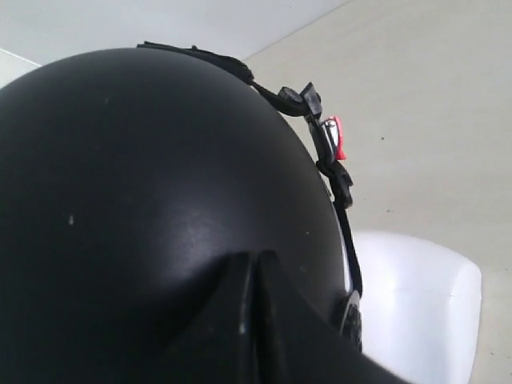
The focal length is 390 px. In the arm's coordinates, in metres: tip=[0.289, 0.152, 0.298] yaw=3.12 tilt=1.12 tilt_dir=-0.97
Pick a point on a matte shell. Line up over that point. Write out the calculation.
Matte shell: at (145, 160)
Spot straight below the gripper: (253, 280)
Error right in the picture: about 0.002 m
Error up in the picture: about 0.026 m
Picture right, in the arm's axes = (cos(yaw), sin(yaw)) = (cos(3.12), sin(3.12)) = (-1.000, 0.022)
Picture up, in the arm's axes = (-sin(yaw), cos(yaw)) = (-0.022, -1.000)
Move = error right * picture right + error up * picture up = 0.002 * (-1.000, 0.022) + 0.026 * (-0.022, -1.000) = (-0.003, -0.026) m
New position = tip + move = (0.289, 0.152) + (-0.003, -0.026) = (0.286, 0.126) m
Distance to move = sqrt((-0.003)^2 + (-0.026)^2) = 0.026 m
Lined up before moving (within 0.02 m)? 0.026 >= 0.02, so no
